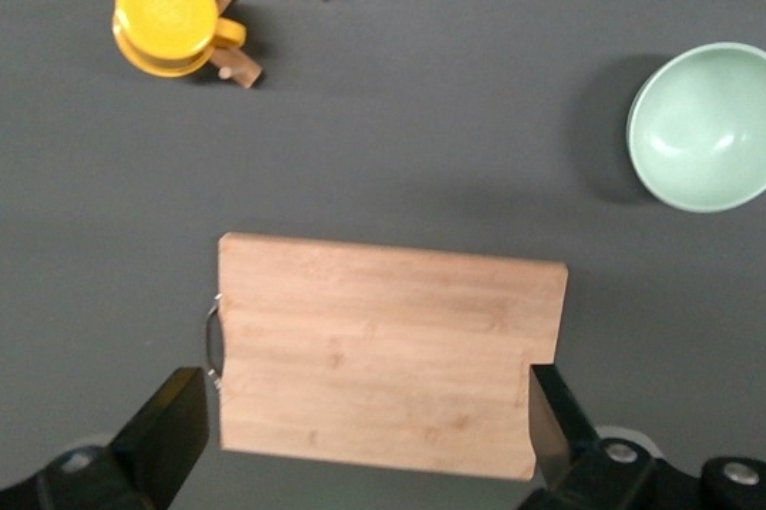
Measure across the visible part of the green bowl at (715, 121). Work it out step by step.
True size ≈ 13.3 cm
Opposite edges: (679, 55), (751, 198)
Size in the image = √((751 − 679)² + (198 − 55)²) = 160 px
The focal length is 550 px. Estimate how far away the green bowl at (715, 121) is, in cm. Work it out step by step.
Depth = focal length × true size ÷ size in the image = 550 × 13.3 ÷ 160 = 45.7 cm
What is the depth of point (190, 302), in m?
0.555
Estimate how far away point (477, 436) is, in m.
0.566
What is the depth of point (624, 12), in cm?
47.1
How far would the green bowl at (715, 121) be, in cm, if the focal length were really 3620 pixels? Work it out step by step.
Depth = focal length × true size ÷ size in the image = 3620 × 13.3 ÷ 160 = 300.9 cm
